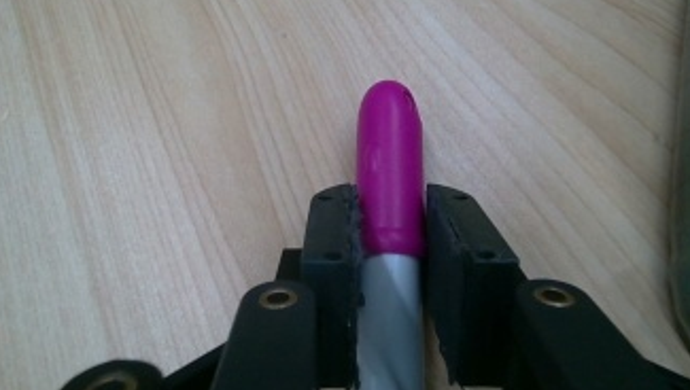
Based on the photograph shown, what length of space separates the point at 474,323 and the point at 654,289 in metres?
0.07

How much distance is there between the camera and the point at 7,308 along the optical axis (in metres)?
0.11

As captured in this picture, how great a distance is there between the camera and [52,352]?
0.339 ft

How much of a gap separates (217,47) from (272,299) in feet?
0.31

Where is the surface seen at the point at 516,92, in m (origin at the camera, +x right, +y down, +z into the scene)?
(0.050, -0.030, 0.133)

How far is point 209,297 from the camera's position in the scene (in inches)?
4.27

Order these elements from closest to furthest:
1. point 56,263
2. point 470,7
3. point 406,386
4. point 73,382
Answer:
point 73,382, point 406,386, point 56,263, point 470,7

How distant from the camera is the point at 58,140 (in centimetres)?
12.4

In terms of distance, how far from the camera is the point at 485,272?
70 mm

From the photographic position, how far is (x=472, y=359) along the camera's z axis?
7.3cm

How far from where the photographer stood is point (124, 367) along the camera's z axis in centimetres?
5.9

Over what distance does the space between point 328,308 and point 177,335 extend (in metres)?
0.05

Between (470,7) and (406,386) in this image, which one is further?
(470,7)

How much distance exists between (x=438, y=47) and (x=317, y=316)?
0.10 meters

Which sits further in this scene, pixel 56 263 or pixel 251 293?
pixel 56 263

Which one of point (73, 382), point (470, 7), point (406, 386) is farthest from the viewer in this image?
point (470, 7)

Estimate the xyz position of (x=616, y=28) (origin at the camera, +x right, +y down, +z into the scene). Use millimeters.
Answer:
(86, -53, 143)

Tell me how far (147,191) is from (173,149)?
0.043 ft

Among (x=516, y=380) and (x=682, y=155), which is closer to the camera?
(x=516, y=380)

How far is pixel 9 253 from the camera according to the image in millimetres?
112

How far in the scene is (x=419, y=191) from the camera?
94 mm

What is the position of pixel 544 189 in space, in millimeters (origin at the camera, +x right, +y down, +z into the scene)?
(53, -1, 120)
